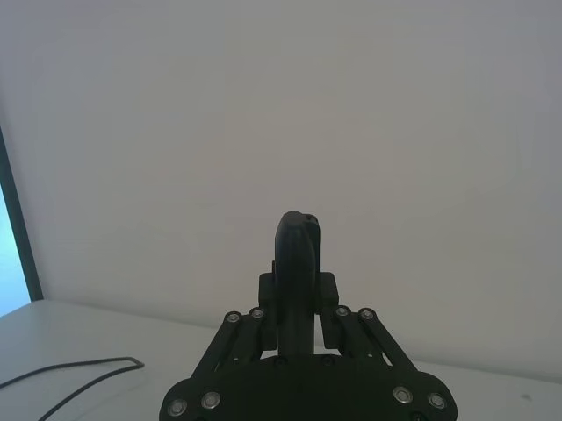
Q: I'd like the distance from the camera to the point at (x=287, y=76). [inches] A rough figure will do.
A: roughly 18 inches
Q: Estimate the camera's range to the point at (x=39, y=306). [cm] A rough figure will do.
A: roughly 66 centimetres
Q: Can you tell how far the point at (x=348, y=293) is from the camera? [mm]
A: roughly 513 millimetres
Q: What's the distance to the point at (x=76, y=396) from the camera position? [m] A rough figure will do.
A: roughly 0.44 metres
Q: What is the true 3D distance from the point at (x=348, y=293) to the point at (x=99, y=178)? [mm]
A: roughly 450 millimetres
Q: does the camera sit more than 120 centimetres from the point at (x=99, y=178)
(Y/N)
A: N
